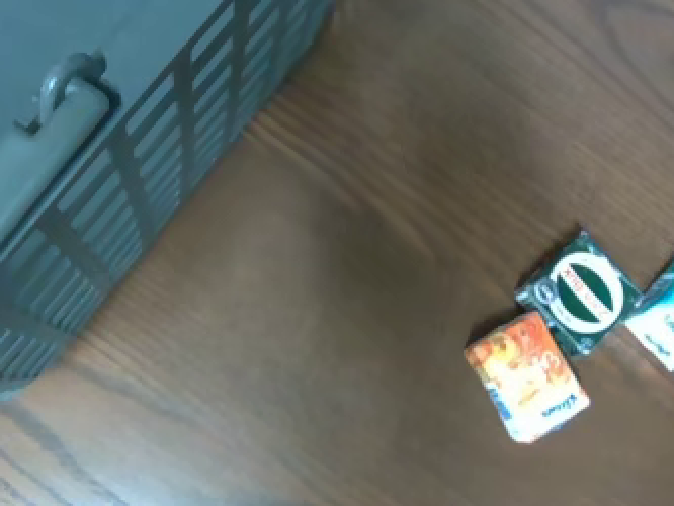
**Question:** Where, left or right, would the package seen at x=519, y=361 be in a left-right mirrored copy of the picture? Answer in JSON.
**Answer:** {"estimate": "left"}

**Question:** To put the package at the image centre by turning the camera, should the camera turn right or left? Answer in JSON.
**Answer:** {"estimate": "right"}

